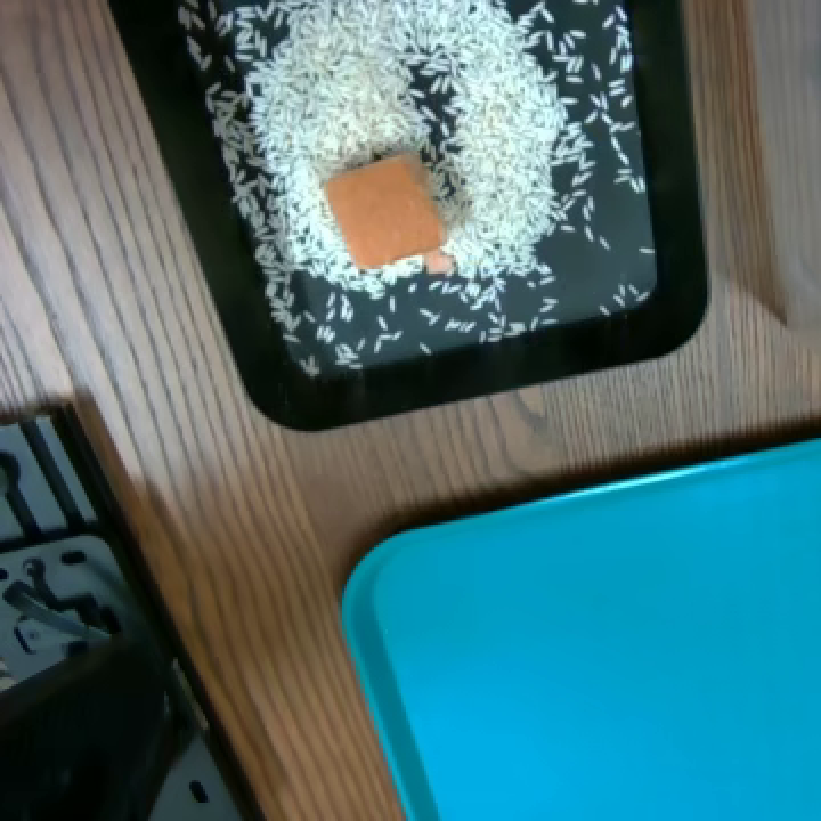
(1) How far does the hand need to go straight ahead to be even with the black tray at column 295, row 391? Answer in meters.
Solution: 0.223 meters
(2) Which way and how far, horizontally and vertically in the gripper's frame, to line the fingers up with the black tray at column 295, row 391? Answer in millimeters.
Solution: left by 95 millimeters, down by 62 millimeters
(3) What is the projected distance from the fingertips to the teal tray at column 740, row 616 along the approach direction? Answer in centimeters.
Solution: 23.9 centimeters
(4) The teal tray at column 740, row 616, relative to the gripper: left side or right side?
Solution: right
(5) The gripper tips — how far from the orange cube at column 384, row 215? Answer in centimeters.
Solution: 22.0 centimeters
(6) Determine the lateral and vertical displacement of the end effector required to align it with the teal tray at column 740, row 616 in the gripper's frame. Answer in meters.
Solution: right by 0.122 meters, down by 0.202 meters
